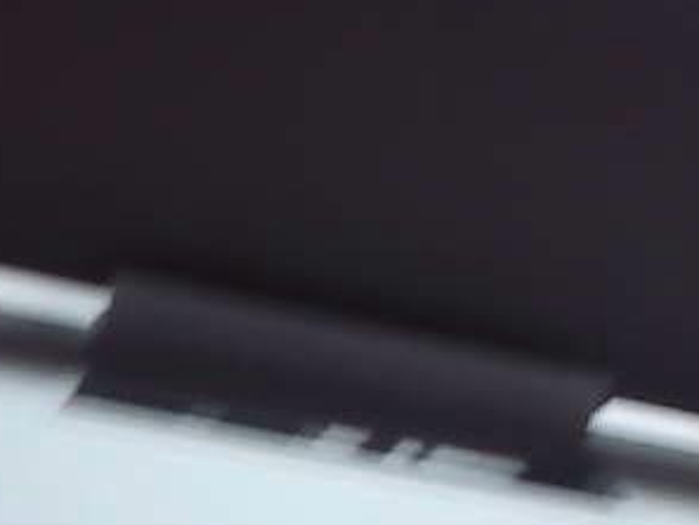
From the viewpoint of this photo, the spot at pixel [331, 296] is 0.782 m away.
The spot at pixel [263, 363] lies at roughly 0.752 m from the camera.
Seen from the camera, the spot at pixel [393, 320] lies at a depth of 0.789 m.
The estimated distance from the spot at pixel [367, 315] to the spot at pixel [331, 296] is 0.030 m.
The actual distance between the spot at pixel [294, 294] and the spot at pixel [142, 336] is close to 0.112 m.
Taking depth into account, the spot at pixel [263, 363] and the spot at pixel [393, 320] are 0.103 m apart.
